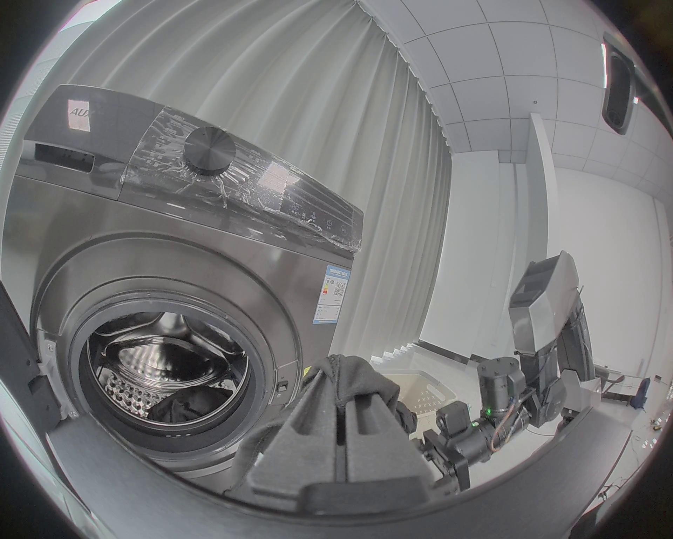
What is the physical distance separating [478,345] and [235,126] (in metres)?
2.941

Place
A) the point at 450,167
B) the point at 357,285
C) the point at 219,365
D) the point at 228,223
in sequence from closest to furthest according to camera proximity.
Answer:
the point at 228,223, the point at 219,365, the point at 357,285, the point at 450,167

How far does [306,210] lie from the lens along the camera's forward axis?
0.263 meters

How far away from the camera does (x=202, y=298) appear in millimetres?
197

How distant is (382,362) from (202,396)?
1500 millimetres

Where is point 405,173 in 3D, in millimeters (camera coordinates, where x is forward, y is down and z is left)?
(1246, -725, -524)

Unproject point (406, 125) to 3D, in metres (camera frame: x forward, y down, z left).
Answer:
(1.205, -1.181, -0.581)

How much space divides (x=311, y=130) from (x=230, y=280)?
776 millimetres

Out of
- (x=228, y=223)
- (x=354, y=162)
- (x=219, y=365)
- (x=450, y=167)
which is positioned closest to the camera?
(x=228, y=223)

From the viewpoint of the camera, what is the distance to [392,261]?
130.5 cm

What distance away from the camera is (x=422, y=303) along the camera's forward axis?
2.023 m

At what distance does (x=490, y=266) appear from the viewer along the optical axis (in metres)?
1.876

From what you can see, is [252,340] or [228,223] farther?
[252,340]

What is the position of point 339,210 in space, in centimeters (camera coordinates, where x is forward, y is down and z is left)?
(31.7, -10.4, -0.6)

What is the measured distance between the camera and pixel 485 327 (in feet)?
5.966

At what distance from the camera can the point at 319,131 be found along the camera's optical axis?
0.706m

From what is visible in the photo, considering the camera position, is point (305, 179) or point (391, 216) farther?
point (391, 216)

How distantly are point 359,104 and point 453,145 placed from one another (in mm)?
2316

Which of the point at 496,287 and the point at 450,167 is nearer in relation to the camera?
the point at 496,287

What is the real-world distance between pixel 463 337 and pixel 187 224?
105.62 inches

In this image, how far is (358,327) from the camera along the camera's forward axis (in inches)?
45.99

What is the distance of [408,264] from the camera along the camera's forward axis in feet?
4.926

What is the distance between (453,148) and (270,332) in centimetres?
336.3
